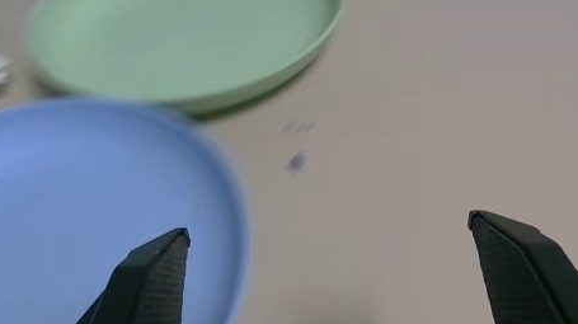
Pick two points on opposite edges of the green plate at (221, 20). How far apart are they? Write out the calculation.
Real size ≈ 18.7 cm
Opposite edges: (29, 38), (342, 9)
Size in the image = √((342 − 29)² + (38 − 9)²) = 314 px
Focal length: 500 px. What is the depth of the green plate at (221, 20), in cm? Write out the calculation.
Distance from the camera = focal length × real size / size in the image = 500 × 18.7 / 314 = 29.8 cm
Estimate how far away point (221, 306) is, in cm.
20.4
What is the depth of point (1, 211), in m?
0.243
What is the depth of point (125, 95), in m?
0.285
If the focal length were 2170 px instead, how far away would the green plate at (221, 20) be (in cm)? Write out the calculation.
Distance from the camera = focal length × real size / size in the image = 2170 × 18.7 / 314 = 129.2 cm
